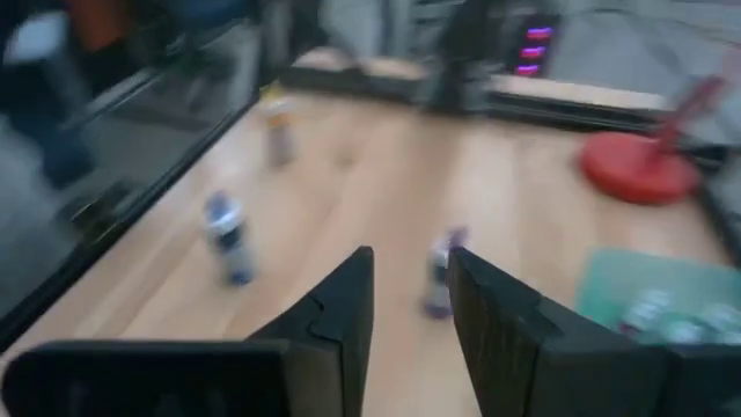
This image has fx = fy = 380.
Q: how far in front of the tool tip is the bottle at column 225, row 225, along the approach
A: roughly 22.8 centimetres
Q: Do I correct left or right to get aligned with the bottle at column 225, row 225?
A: left
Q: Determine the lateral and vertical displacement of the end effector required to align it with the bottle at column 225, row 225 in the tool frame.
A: left by 14.5 centimetres, down by 8.3 centimetres
